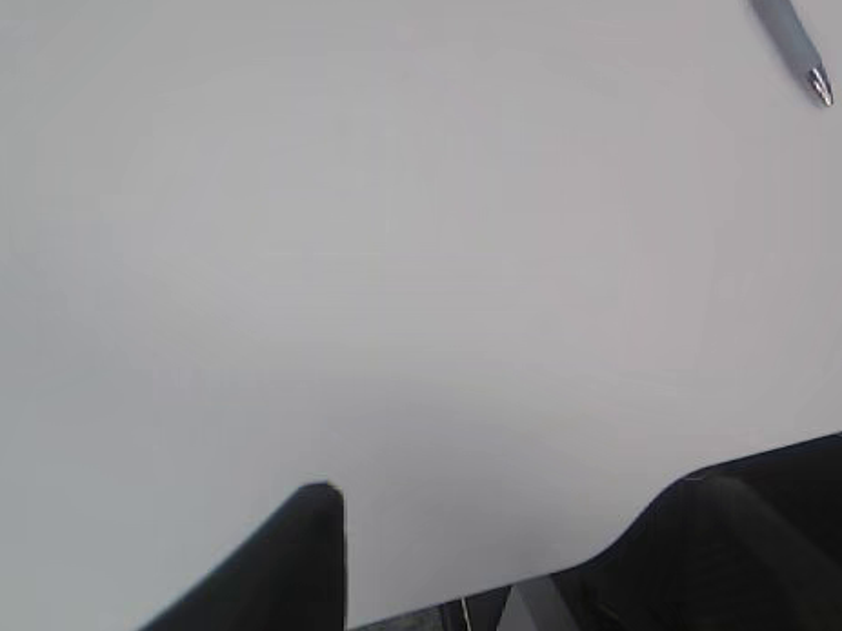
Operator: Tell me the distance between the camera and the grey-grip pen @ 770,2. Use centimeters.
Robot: 36.0 cm
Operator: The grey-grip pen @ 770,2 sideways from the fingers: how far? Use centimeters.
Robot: right by 10.2 cm
